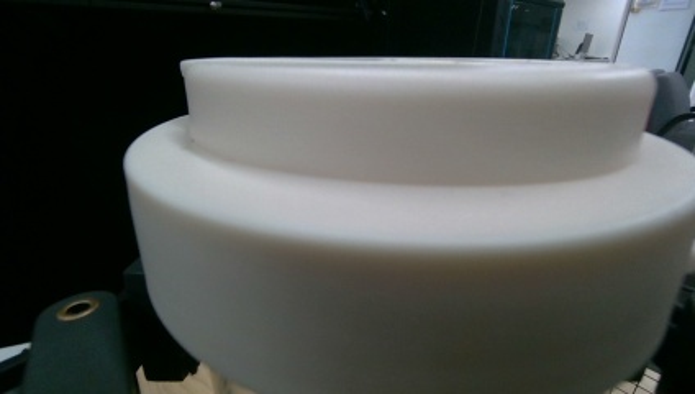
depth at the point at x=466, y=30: 46.3 inches
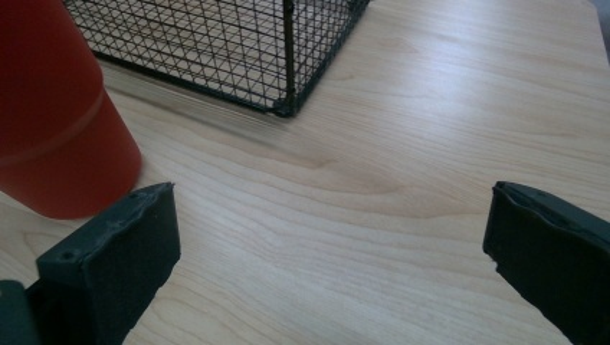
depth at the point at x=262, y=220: 7.7 inches
